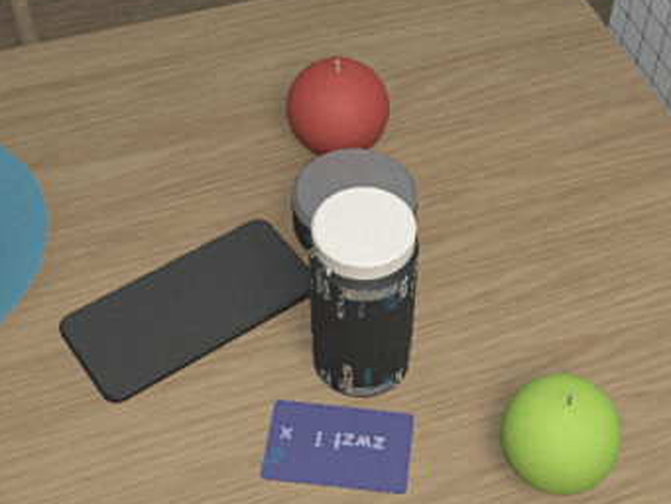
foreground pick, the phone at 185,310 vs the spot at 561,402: the spot at 561,402
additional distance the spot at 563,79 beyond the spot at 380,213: 263mm
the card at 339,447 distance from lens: 691mm
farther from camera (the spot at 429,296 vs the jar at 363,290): the spot at 429,296
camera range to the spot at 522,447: 636mm
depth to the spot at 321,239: 621mm
